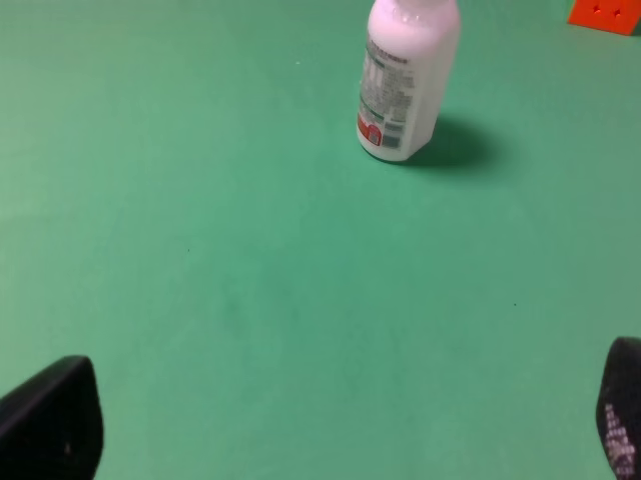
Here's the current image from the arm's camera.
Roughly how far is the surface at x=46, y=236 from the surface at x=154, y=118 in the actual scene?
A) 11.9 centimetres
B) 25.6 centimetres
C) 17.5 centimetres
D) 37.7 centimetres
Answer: A) 11.9 centimetres
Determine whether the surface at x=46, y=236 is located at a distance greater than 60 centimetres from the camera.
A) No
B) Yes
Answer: A) No
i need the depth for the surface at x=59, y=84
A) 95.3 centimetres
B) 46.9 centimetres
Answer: B) 46.9 centimetres
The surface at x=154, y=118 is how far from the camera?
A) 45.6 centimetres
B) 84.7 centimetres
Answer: A) 45.6 centimetres
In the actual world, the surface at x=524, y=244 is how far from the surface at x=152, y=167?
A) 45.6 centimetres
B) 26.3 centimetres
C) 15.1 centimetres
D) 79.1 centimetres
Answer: B) 26.3 centimetres
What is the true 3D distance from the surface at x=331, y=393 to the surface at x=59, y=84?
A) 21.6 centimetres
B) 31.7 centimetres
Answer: B) 31.7 centimetres
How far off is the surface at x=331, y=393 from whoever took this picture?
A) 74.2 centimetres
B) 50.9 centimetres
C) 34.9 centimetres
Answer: C) 34.9 centimetres
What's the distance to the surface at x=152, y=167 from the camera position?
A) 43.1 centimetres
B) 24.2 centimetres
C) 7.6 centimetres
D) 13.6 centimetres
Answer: A) 43.1 centimetres
